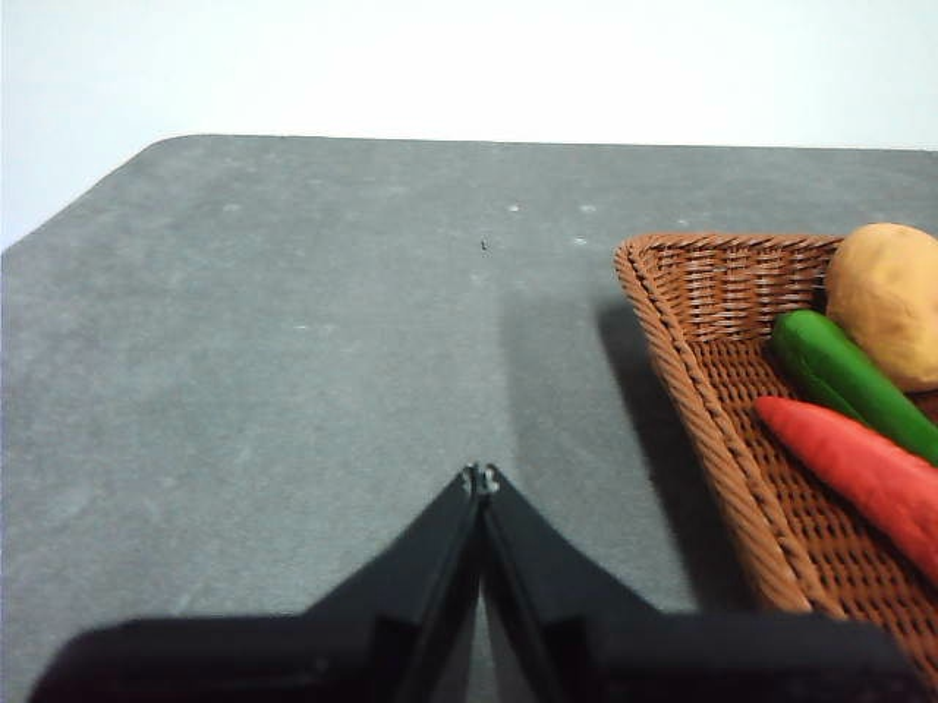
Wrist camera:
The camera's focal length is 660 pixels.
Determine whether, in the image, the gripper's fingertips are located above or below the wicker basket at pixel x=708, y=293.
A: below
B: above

A: below

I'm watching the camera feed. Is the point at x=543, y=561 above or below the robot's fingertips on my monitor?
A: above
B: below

B: below

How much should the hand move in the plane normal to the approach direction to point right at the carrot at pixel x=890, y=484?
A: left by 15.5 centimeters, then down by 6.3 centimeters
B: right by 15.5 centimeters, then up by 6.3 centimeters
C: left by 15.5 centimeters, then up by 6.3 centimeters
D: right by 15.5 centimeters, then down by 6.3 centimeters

D: right by 15.5 centimeters, then down by 6.3 centimeters

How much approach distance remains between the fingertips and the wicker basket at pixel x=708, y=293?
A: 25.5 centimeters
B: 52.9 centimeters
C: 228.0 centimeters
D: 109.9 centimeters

A: 25.5 centimeters

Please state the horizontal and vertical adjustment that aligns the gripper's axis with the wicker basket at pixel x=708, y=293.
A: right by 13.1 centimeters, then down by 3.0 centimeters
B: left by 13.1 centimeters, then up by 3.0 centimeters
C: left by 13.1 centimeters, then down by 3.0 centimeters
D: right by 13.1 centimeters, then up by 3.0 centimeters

A: right by 13.1 centimeters, then down by 3.0 centimeters

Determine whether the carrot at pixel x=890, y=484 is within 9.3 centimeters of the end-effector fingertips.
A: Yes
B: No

B: No

